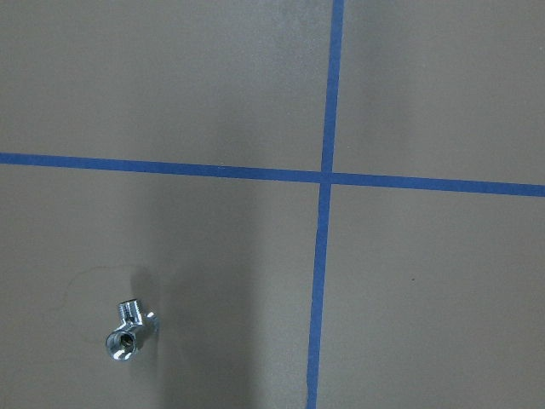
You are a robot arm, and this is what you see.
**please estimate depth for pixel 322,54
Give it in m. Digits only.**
0.346

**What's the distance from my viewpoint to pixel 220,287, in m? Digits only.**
0.353

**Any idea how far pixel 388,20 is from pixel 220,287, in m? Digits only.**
0.278

